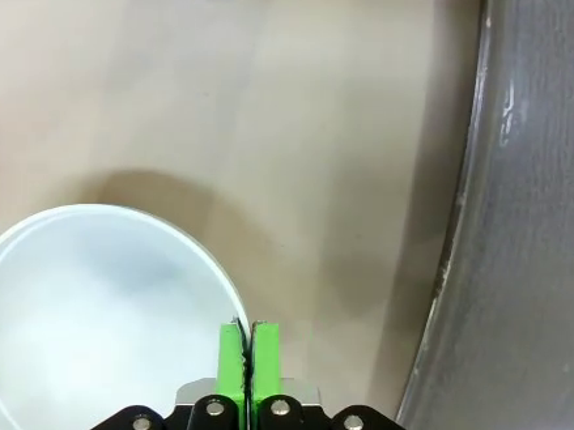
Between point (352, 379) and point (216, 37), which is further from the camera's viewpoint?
point (352, 379)

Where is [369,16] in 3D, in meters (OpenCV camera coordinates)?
(0.029, -0.068, 0.151)

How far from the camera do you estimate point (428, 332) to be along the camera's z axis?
0.615 ft

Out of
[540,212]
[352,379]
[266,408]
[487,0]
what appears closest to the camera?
[266,408]

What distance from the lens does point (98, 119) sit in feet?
0.550

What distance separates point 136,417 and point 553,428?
223 mm

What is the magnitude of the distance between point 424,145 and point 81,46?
13.2cm

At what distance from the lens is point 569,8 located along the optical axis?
0.141 meters

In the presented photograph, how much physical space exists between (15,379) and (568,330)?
243 mm

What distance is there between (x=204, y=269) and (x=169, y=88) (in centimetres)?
6.7

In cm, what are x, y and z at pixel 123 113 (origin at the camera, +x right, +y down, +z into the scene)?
(-6.0, -3.9, 16.7)

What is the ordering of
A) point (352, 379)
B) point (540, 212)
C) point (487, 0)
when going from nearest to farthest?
1. point (487, 0)
2. point (540, 212)
3. point (352, 379)

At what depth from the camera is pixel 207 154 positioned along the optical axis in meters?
0.171

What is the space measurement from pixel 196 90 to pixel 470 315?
0.141 metres

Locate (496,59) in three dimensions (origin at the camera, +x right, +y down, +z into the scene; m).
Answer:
(0.075, -0.055, 0.151)

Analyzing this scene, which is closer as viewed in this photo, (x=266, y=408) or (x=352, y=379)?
(x=266, y=408)

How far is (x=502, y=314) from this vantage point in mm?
185

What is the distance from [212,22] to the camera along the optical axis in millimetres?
154

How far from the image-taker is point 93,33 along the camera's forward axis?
15.6 centimetres

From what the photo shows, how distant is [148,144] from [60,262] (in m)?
0.056

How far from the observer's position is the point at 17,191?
180 mm

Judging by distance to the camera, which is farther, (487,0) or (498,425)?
(498,425)

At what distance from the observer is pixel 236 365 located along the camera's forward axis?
0.124 m
